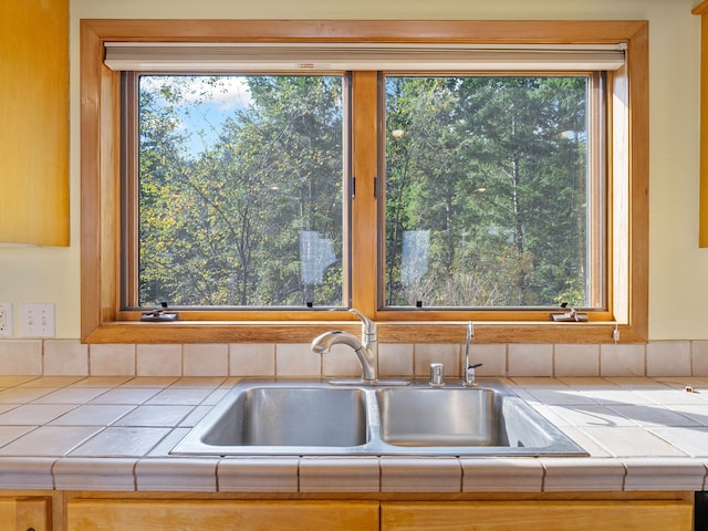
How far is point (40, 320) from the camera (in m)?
1.609
